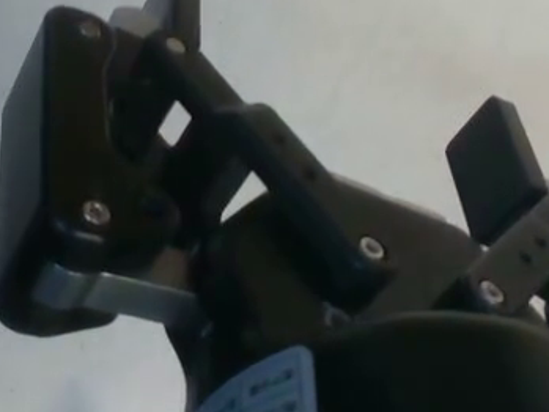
Query: the surface at 340,136 vs the surface at 5,387, which is further away
Result: The surface at 5,387.
Query: At what distance from the camera does the surface at 288,8 appear, in inches?
Result: 16.4 inches.
Query: Which object lies further away from the lens, the surface at 54,390 or the surface at 411,79?
Result: The surface at 54,390.
Query: Would you say the surface at 512,95 lies more than 33 inches from where the camera is? True or false?
Result: False.
Query: Give the 3D distance separating the surface at 288,8 and the surface at 5,387. I need it in inches.
Result: 11.6 inches.
Query: distance from camera to the surface at 288,121, in inches?
Result: 17.9 inches.
